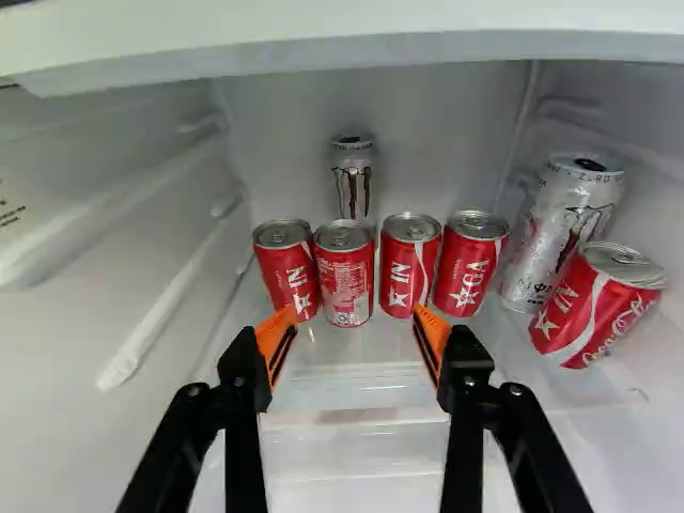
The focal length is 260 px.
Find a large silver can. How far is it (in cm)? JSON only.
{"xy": [573, 202], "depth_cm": 20.1}
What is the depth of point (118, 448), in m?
0.16
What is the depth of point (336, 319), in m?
0.27
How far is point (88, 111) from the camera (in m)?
0.15
